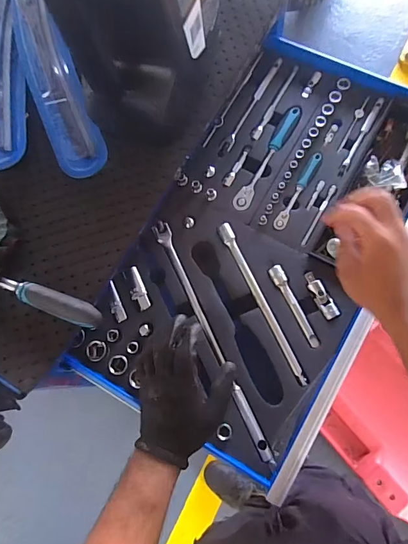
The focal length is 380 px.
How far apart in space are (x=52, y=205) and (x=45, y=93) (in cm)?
15.8

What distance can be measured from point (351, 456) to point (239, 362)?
0.917 metres

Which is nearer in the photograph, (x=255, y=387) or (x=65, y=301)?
(x=65, y=301)

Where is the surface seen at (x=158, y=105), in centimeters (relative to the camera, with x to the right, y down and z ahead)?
(-5.4, -19.4, 45.9)

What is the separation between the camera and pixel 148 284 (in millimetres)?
557

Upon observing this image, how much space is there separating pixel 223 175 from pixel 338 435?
1.004 metres

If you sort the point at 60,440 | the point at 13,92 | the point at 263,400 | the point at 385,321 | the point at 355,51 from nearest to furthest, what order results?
the point at 385,321 < the point at 263,400 < the point at 13,92 < the point at 60,440 < the point at 355,51

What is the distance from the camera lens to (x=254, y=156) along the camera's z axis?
0.598m

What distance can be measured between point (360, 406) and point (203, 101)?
1114mm

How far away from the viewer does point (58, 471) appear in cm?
143.4

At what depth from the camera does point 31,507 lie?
4.595 ft

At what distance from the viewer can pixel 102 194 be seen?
0.511 metres

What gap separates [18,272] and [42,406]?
1123 millimetres

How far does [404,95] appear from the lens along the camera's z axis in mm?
589

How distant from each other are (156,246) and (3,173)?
0.231 metres

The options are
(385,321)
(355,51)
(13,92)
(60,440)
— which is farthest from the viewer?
(355,51)

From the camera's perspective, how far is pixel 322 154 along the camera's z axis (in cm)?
58.5

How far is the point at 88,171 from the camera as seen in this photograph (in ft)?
1.698

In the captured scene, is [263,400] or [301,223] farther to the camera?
[301,223]

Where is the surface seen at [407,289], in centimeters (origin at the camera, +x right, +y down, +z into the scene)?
(21.2, 1.8, 40.0)

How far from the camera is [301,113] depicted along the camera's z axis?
611 mm

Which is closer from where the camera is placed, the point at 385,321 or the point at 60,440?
the point at 385,321

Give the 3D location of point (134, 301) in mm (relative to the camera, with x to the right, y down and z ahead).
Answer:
(-100, 43, 549)
